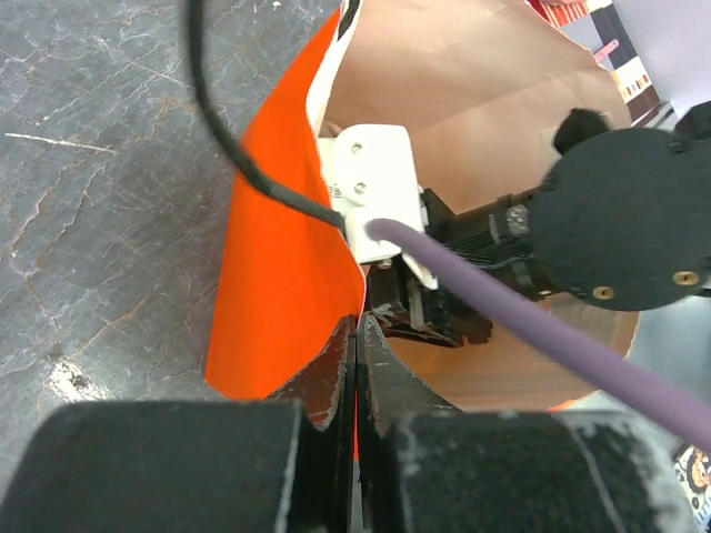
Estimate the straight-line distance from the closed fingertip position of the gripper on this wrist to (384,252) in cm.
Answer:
3.8

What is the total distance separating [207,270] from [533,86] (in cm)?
27.3

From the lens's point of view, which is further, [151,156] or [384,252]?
[151,156]

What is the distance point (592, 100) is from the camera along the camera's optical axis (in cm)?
22.5

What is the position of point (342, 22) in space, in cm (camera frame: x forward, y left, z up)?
(16.8, 0.8, 9.6)

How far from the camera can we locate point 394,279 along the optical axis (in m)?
0.21

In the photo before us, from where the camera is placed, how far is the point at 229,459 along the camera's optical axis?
32 mm

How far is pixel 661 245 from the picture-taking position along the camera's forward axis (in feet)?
0.41

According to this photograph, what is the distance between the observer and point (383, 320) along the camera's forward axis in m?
0.23

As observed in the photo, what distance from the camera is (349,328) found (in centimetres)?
13.2

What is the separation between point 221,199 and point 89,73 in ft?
0.45

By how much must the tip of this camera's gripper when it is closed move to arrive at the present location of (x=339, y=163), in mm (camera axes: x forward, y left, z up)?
(29, 8, 61)

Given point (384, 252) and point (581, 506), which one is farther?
point (384, 252)

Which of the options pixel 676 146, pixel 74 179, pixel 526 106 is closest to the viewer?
pixel 676 146

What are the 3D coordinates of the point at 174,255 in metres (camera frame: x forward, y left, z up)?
(0.349, 0.150, 0.010)

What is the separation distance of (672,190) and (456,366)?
0.18m

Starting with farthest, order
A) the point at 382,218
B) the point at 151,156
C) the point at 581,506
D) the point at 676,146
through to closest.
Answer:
the point at 151,156 > the point at 382,218 > the point at 676,146 > the point at 581,506

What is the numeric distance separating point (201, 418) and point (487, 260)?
198mm

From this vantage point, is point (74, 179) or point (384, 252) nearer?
point (384, 252)

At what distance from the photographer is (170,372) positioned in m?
0.34

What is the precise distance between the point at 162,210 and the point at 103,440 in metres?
0.35

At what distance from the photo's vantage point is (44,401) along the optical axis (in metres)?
0.30

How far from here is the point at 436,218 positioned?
233mm

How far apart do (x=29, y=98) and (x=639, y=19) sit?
816 millimetres

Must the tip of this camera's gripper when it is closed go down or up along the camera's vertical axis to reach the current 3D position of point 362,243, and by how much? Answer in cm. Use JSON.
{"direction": "up", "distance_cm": 2.8}

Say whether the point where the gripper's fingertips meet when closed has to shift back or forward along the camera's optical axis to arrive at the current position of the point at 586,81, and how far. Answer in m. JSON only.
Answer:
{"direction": "forward", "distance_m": 0.072}

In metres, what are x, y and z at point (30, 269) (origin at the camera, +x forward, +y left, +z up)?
(0.305, 0.235, -0.001)
